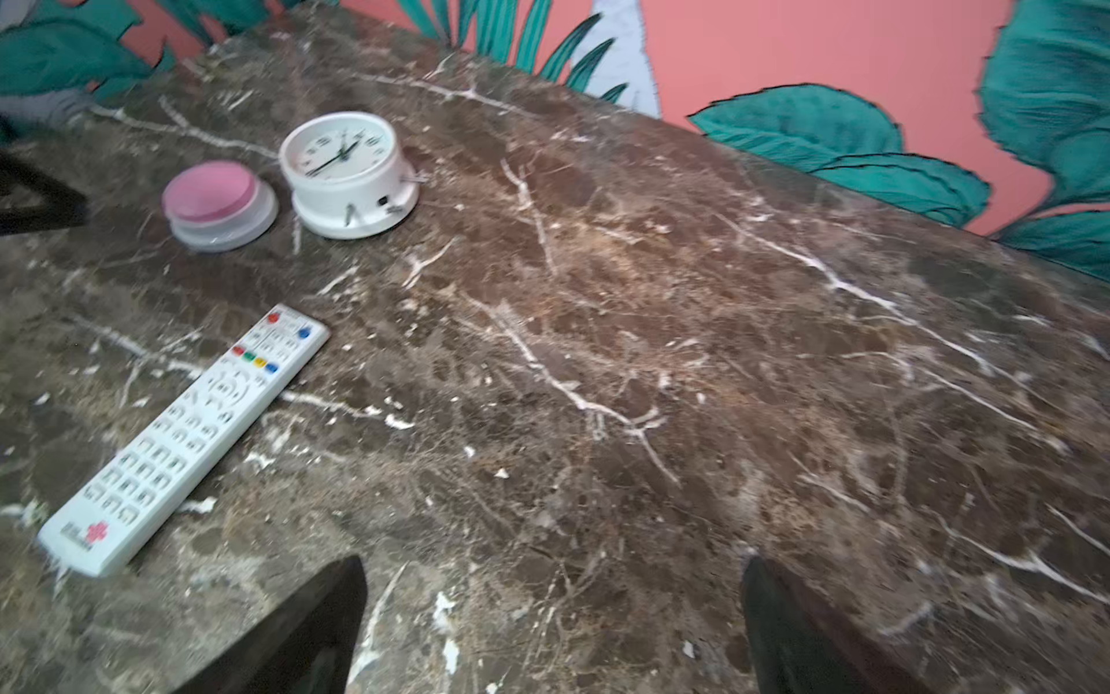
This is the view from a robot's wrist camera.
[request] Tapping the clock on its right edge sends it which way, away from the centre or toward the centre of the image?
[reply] Away from the centre
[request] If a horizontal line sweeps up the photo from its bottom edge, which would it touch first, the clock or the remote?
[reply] The remote
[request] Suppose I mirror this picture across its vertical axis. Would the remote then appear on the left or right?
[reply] Right
